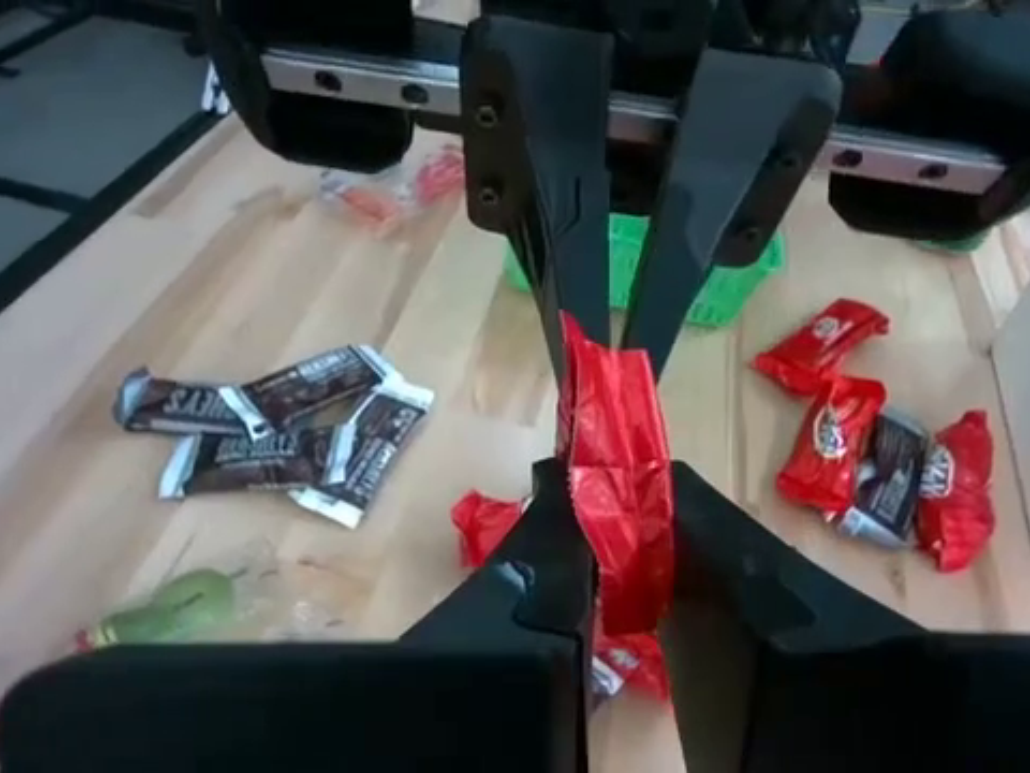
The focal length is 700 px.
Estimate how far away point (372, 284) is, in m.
0.393
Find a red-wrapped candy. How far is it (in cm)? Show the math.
Location: (816, 482)
Opposite edges: (801, 431), (860, 449)
Apparent span = √((860 - 801)² + (449 - 431)²) = 62 px
Real span ≈ 2.8 cm
Distance = focal length · real span / apparent span = 700 · 2.8 / 62 = 31.6 cm
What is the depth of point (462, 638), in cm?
5.7
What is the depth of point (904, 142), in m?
0.153
